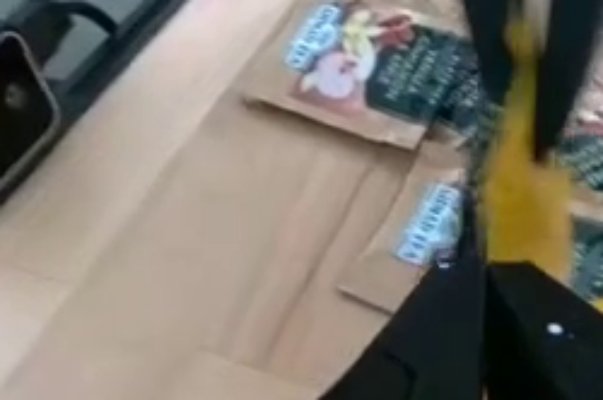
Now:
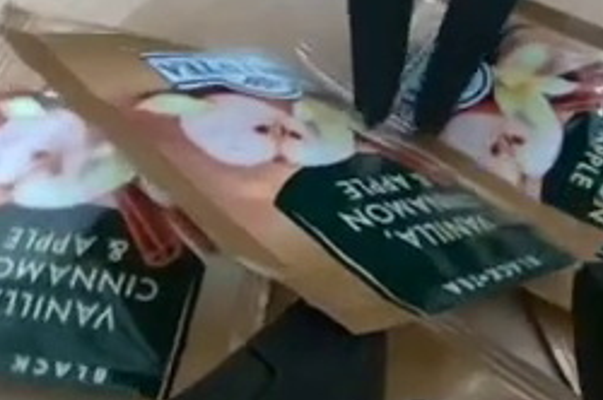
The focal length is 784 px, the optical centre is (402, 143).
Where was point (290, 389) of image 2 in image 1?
on the gripper
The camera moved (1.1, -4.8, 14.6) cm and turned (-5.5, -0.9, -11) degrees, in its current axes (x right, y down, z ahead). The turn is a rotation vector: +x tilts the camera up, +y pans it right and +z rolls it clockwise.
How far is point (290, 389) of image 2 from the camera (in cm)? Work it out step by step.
Match in image 1: it moves with the camera, so can't triangulate
Depth by eye ≈ 6.7 cm
